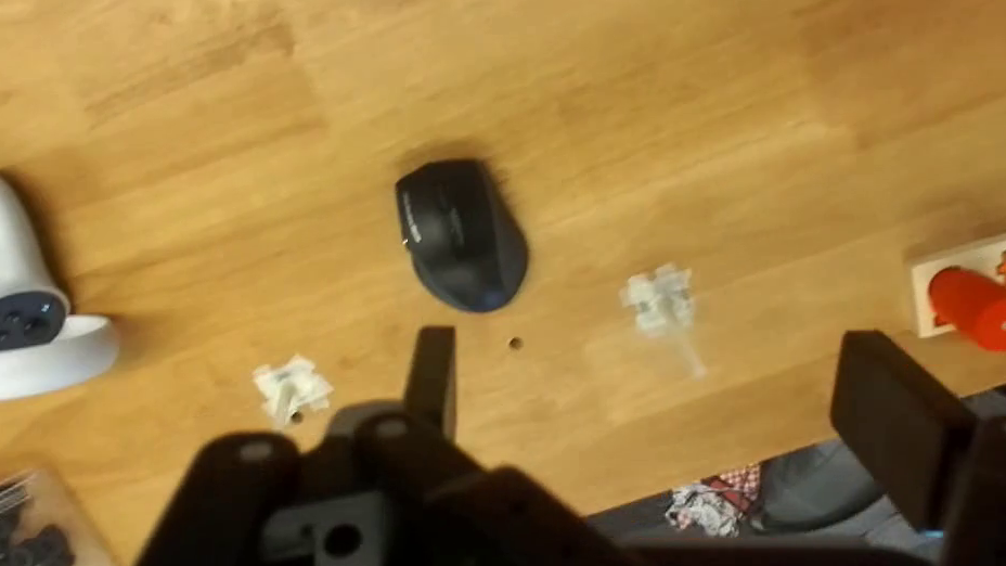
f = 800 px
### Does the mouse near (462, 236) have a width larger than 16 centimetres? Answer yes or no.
no

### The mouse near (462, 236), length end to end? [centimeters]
The physical length of the mouse near (462, 236) comes to roughly 9.9 centimetres.

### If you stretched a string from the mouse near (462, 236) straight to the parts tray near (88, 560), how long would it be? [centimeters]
Straight-line distance, the mouse near (462, 236) to the parts tray near (88, 560): 36.9 centimetres.

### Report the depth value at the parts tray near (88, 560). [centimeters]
The camera depth at the parts tray near (88, 560) is 56.9 centimetres.

